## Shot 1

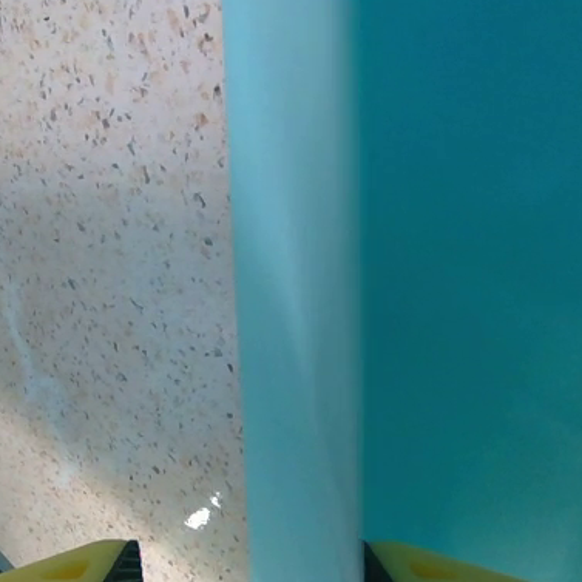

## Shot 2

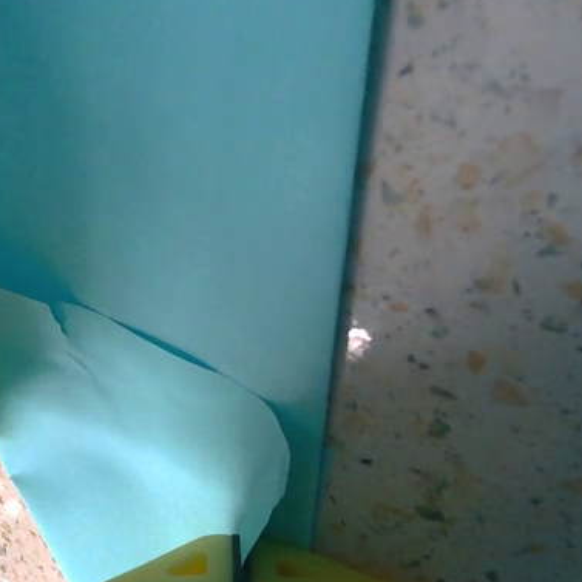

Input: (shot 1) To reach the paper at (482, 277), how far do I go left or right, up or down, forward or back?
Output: 39 millimetres to the right, 38 millimetres up and 27 millimetres forward from the fingertips.
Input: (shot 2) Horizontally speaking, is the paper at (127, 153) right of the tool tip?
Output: No
